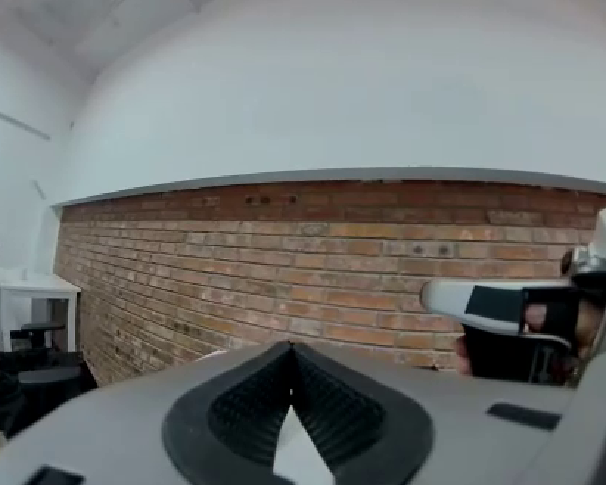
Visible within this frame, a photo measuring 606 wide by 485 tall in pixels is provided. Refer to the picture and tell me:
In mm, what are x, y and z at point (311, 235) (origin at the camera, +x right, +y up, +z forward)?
(33, 27, 815)

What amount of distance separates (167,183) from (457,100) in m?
1.22

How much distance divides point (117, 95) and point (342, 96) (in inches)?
79.36

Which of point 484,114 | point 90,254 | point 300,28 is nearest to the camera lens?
point 484,114

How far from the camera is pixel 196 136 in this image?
35.04 inches

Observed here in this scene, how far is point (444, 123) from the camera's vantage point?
599 mm

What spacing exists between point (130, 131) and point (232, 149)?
941 millimetres

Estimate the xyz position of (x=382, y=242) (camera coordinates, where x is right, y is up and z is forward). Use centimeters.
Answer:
(27.2, -0.1, 74.2)

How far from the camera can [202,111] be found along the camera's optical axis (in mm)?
913

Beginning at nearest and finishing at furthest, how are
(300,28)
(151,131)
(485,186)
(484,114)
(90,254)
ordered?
1. (484,114)
2. (485,186)
3. (300,28)
4. (151,131)
5. (90,254)

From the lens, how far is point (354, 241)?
0.77m

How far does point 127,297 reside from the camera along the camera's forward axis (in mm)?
1064

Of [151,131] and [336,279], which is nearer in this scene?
[336,279]

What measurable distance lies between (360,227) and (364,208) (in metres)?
0.07

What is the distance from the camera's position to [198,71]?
1.00 metres

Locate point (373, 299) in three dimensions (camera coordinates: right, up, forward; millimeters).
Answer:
(236, -192, 719)

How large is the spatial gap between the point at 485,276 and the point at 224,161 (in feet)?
3.38

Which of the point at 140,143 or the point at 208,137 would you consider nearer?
the point at 208,137

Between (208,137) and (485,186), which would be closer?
(485,186)

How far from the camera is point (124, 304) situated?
1.07m

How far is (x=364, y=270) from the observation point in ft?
2.44

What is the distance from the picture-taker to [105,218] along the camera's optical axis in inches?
49.67

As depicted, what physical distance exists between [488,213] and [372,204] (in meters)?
0.42
